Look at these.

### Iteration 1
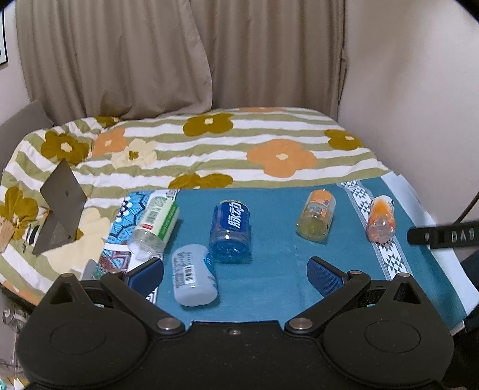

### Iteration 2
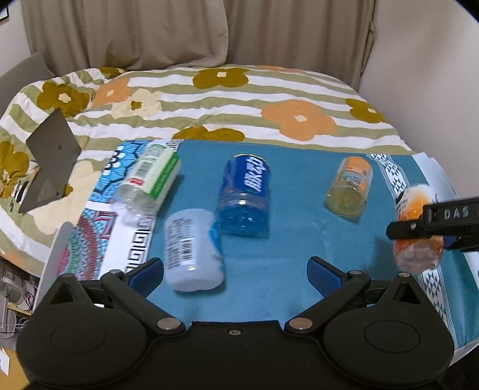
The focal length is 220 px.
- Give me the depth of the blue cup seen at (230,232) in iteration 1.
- 324 millimeters, roughly.
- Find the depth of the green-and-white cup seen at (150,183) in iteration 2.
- The green-and-white cup seen at (150,183) in iteration 2 sits about 257 millimeters away.
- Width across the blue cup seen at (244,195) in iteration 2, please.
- 58 millimeters
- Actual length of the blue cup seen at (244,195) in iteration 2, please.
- Probably 103 millimeters.
